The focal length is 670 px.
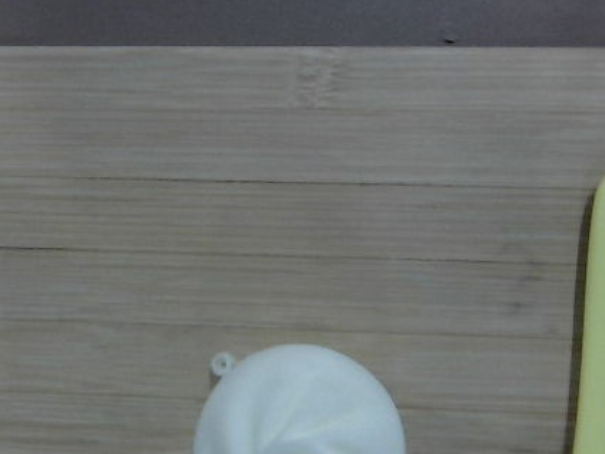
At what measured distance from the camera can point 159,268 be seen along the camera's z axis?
204 mm

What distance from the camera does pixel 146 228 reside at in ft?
0.671

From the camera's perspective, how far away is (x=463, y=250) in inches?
7.98

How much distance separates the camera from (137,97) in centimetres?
20.4

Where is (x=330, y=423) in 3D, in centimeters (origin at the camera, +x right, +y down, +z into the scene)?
(0.7, 5.1, 17.2)

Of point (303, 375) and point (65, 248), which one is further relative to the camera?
point (65, 248)

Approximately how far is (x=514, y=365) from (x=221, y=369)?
88 millimetres

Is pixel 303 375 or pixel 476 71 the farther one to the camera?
pixel 476 71

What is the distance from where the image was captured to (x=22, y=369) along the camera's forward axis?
0.674 ft

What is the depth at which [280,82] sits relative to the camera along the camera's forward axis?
0.204 m

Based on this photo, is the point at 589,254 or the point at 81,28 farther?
the point at 81,28

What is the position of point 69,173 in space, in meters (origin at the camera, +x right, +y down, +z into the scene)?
(-0.072, -0.017, 0.205)

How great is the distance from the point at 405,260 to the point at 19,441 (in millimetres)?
133

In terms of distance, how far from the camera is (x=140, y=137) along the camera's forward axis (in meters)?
0.204

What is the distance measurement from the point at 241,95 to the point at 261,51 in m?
0.015

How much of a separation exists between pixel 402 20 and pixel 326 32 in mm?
25

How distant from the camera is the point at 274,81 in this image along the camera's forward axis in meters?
0.204

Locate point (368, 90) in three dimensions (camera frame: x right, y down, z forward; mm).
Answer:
(20, -41, 203)

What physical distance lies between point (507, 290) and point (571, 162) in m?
0.042

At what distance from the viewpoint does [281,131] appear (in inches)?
8.02
